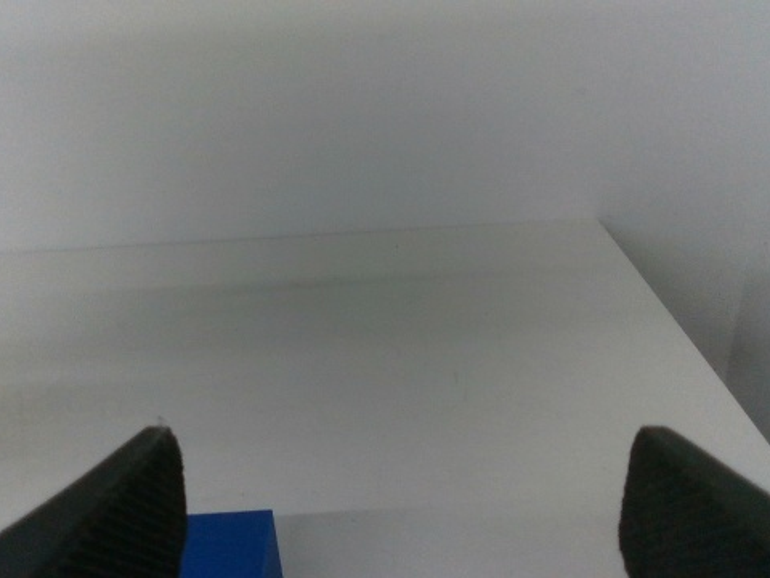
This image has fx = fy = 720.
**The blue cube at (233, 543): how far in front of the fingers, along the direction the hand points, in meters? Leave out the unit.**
0.125

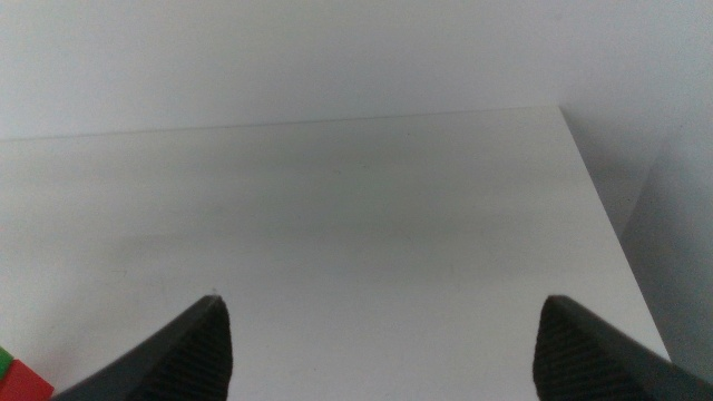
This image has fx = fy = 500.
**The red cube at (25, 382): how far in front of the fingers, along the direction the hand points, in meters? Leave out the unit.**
0.188

